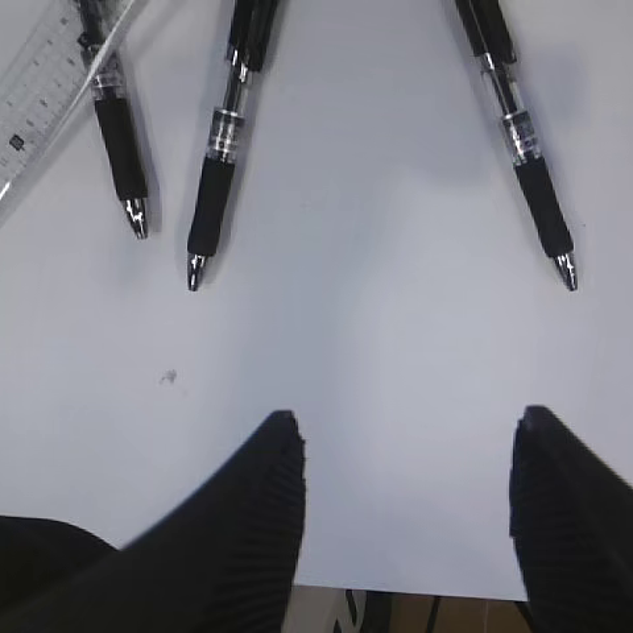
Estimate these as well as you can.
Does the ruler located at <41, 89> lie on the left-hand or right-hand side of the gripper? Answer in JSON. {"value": "left"}
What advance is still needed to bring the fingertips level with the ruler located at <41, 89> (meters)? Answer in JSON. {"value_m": 0.164}
